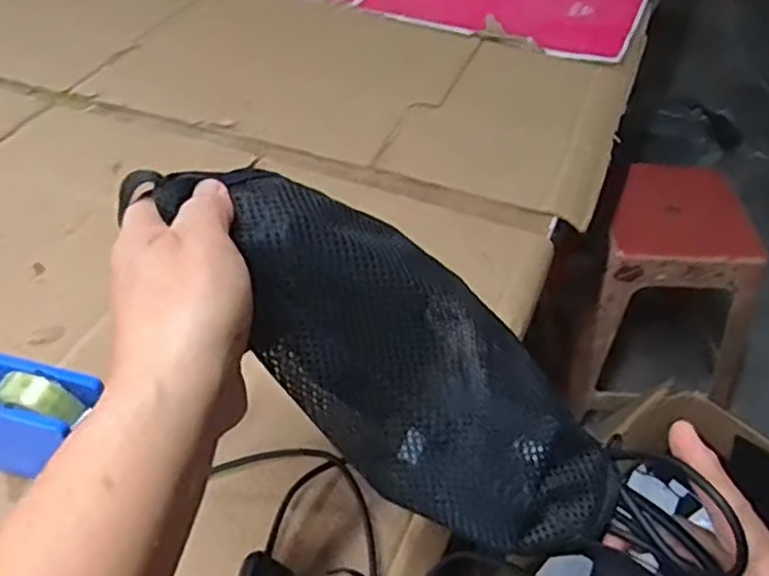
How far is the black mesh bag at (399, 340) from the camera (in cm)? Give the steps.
Endpoints: (219, 172), (570, 546)
Physical span: about 26.9 cm
Apparent span = sqrt((570 - 219)^2 + (546 - 172)^2) = 513 px
Focal length: about 700 px
Depth = focal length * physical span / apparent span = 700 * 26.9 / 513 = 36.7 cm
